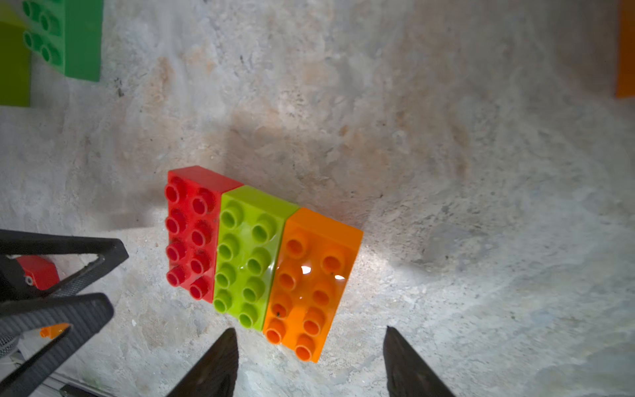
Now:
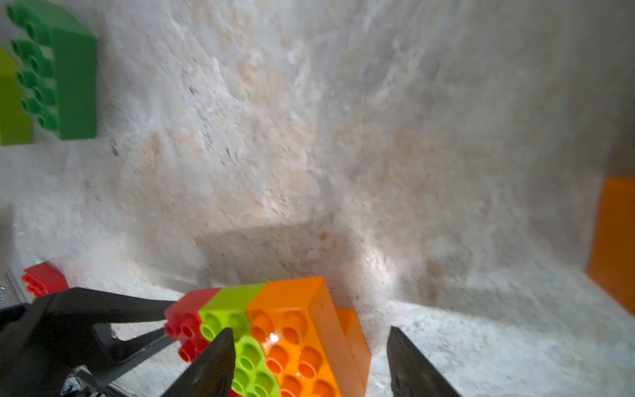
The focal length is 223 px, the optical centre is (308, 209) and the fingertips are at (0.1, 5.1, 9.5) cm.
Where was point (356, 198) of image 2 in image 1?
[376, 76]
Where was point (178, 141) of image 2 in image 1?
[189, 61]
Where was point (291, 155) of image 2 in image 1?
[309, 46]
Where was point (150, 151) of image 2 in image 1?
[158, 81]
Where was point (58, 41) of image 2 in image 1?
out of view
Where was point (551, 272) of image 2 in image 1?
[580, 105]
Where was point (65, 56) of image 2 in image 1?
out of view
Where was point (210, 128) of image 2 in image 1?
[224, 37]
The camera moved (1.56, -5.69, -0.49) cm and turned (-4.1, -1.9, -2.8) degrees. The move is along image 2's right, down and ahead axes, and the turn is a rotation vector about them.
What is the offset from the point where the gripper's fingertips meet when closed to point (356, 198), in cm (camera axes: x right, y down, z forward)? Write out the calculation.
Match in image 1: (376, 76)
Lens distortion: small
Without the rotation = (376, 76) rotated by (4.1, 1.9, 2.8) degrees = (395, 56)
Disparity in y = 56 - 198 = -142 px
Pixels from centre = 56 - 209 = -153 px
Depth = (focal length * move down - pixels from centre * move ahead) / disparity = (223 * (-5.69) - (-153) * (-0.49)) / (-142) = (-1268.87 - 74.97) / (-142) = -1343.84 / (-142) = 9.5 cm
Right of the camera = (x - centre x) * depth / focal length = (356 - 308) * 9.5 / 223 = 2.0 cm
Down from the camera = (y - centre y) * depth / focal length = (198 - 209) * 9.5 / 223 = -0.5 cm
Offset = (right, down, depth) - fingertips = (2.0, -0.5, 9.5) - (0.1, 5.1, 9.5) = (1.9, -5.6, 0.0) cm
Between the fingers? no
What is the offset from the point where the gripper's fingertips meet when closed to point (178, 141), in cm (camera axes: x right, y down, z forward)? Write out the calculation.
Match in image 1: (189, 61)
Lens distortion: small
Without the rotation = (189, 61) rotated by (4.1, 1.9, 2.8) degrees = (200, 34)
Disparity in y = 34 - 141 = -107 px
Pixels from centre = 34 - 209 = -175 px
Depth = (focal length * move down - pixels from centre * move ahead) / disparity = (223 * (-5.69) - (-175) * (-0.49)) / (-107) = (-1268.87 - 85.75) / (-107) = -1354.62 / (-107) = 12.7 cm
Right of the camera: about -7.4 cm
Down from the camera: about -3.6 cm
Offset = (right, down, depth) - fingertips = (-7.4, -3.6, 12.7) - (0.1, 5.1, 9.5) = (-7.5, -8.7, 3.2) cm
Between the fingers? no
